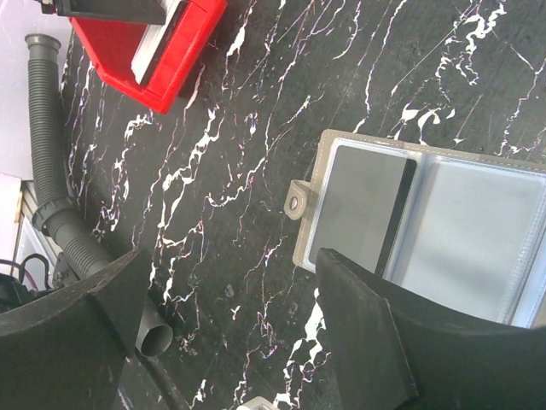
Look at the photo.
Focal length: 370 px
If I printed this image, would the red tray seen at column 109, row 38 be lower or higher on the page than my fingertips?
The red tray seen at column 109, row 38 is higher in the image.
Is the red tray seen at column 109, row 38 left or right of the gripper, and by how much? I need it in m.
The side-to-side move that centers the gripper on the red tray seen at column 109, row 38 is 0.126 m to the left.
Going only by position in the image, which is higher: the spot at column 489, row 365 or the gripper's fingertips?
In the image, the gripper's fingertips appear higher than the spot at column 489, row 365.
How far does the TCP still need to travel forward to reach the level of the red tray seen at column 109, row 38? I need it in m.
Counting only the direction the gripper points, the red tray seen at column 109, row 38 is ahead of the jaw tips by 0.301 m.
